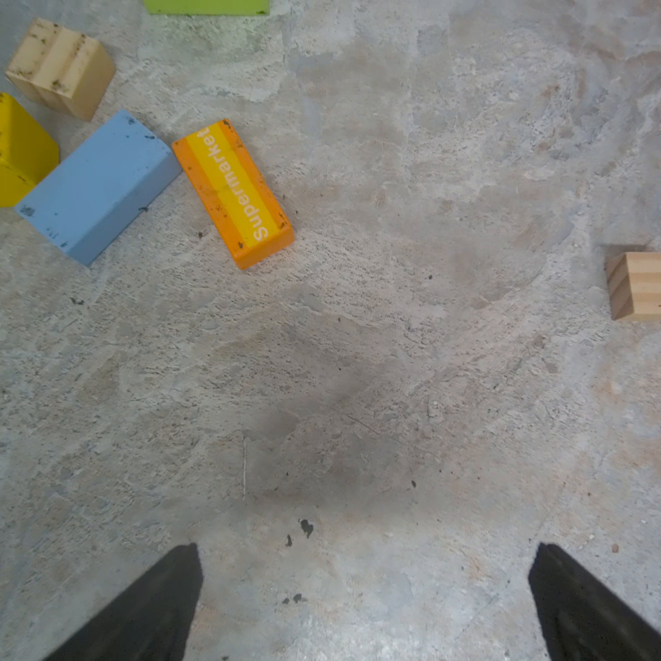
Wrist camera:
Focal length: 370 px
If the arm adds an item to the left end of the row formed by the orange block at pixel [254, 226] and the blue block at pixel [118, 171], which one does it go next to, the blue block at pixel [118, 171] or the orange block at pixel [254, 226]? the blue block
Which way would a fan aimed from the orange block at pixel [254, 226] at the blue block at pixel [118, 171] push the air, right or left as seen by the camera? left
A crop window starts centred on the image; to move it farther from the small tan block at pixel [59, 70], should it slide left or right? right
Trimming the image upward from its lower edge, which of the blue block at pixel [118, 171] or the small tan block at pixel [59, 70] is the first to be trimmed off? the blue block
